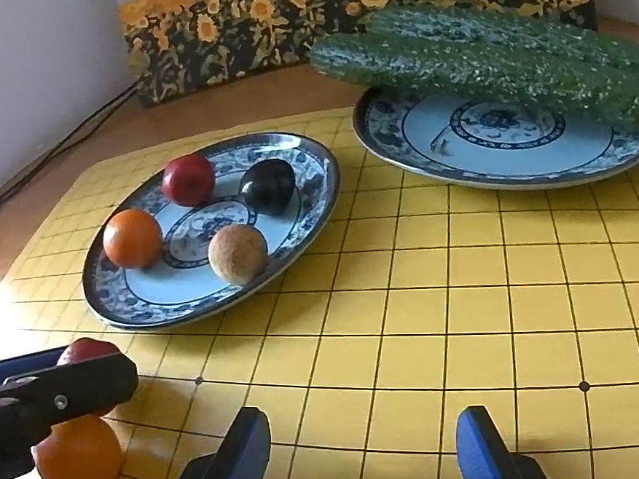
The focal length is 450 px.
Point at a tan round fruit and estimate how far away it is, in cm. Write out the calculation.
Position in the image: (237, 254)
Edges: (208, 254), (267, 254)
Size in pixels = 267 - 208 = 59 px
Actual size ~ 2.4 cm
Depth = focal length * actual size / size in pixels = 450 * 2.4 / 59 = 18.3 cm
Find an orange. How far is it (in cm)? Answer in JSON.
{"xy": [79, 457], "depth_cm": 12.3}
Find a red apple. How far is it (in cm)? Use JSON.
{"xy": [188, 178], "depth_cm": 22.5}
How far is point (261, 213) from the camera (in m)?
0.222
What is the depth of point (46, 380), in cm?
11.0
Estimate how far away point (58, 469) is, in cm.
11.9
